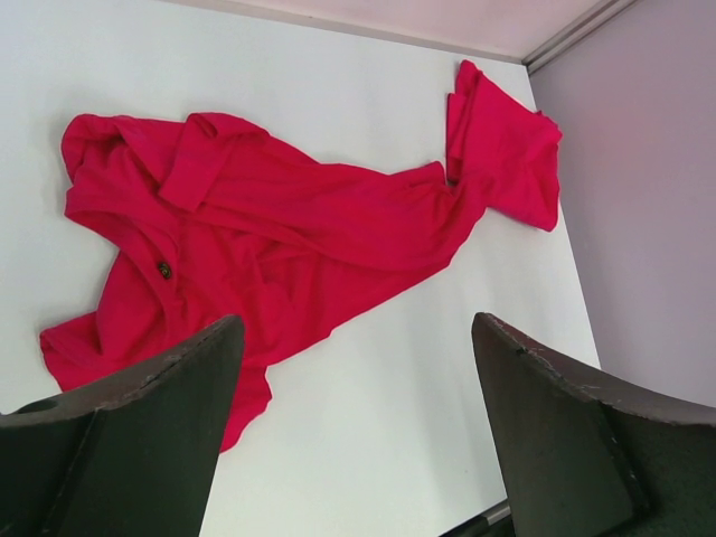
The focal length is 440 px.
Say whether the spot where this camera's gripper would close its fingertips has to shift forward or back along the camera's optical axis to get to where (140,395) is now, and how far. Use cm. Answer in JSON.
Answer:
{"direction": "back", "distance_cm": 6.8}

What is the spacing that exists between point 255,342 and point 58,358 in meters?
0.181

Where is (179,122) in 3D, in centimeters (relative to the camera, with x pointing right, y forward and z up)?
(-20.7, 49.3, 17.0)

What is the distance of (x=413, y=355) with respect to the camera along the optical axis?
1.928 feet

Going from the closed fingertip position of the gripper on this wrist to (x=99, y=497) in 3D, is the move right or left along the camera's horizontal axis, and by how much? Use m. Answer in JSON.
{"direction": "left", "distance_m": 0.040}

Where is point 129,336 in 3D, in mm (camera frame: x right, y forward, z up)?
(-221, 412, -61)

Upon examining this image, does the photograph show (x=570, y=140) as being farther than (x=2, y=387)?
Yes

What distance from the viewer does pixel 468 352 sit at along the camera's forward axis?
0.633 meters

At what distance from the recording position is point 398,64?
0.676 m

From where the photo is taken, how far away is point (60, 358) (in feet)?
1.279

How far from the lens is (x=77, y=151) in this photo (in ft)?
1.373

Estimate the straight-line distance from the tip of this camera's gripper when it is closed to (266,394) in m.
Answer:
0.345

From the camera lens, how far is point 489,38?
76.5cm

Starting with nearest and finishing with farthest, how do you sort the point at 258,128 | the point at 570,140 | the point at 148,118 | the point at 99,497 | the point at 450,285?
the point at 99,497 < the point at 148,118 < the point at 258,128 < the point at 450,285 < the point at 570,140

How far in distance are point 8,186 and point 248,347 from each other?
27.4cm

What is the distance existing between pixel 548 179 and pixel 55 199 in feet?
2.290

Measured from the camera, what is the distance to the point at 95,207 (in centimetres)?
41.2

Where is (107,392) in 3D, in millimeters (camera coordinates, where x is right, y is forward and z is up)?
(-48, 82, -23)

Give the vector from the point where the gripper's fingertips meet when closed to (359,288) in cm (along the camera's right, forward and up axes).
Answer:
(-0.1, 40.9, -0.3)

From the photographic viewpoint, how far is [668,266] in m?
0.711

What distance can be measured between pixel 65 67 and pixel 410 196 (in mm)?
424

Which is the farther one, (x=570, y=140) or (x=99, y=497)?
(x=570, y=140)

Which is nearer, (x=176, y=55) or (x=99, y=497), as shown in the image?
(x=99, y=497)

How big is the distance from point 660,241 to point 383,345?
20.13 inches

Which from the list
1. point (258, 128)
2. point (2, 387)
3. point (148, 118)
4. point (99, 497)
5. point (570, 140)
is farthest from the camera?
point (570, 140)

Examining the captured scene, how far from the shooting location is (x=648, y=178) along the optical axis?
0.720m

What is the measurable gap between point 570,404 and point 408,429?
1.693ft
